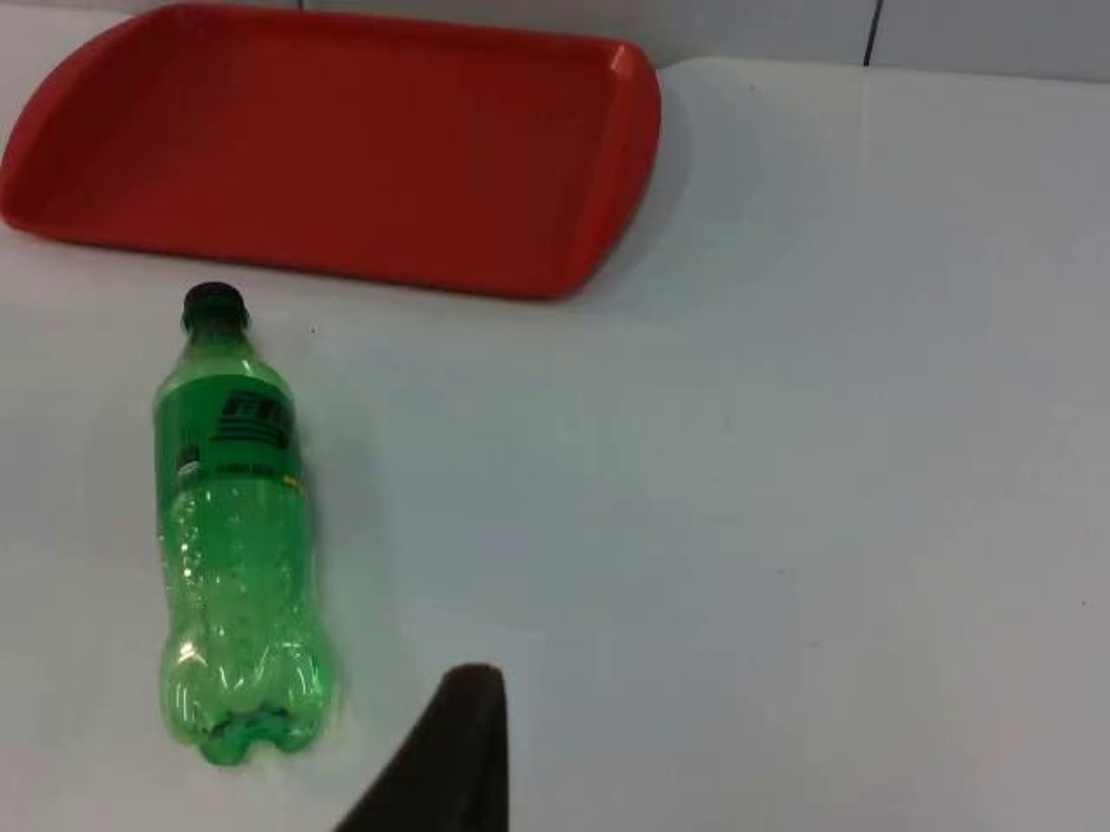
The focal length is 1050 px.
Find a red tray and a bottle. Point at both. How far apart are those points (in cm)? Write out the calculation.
Red tray: pixel (375, 148), depth ≈ 66.3 cm
Bottle: pixel (245, 659), depth ≈ 38.9 cm
Offset across the image ≈ 26.5 cm
Depth offset = 66.3 - 38.9 = 27.4 cm
Distance = √(offset across the image² + depth offset²) = √(26.5² + 27.4²) = 38.1 cm
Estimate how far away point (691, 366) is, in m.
0.54
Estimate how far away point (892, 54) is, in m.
0.71
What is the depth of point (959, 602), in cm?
45.3
